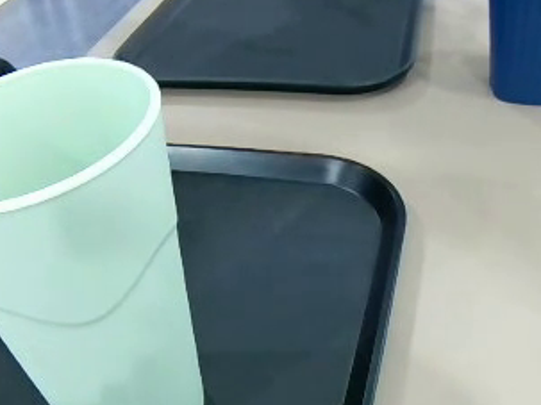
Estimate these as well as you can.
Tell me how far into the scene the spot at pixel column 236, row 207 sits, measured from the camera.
40.4cm
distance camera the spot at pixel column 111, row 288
19.4cm
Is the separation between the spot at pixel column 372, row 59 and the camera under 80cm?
yes
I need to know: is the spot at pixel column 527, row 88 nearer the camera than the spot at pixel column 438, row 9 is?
yes
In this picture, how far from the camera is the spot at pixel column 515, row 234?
37.1cm
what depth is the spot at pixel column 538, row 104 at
48.3cm
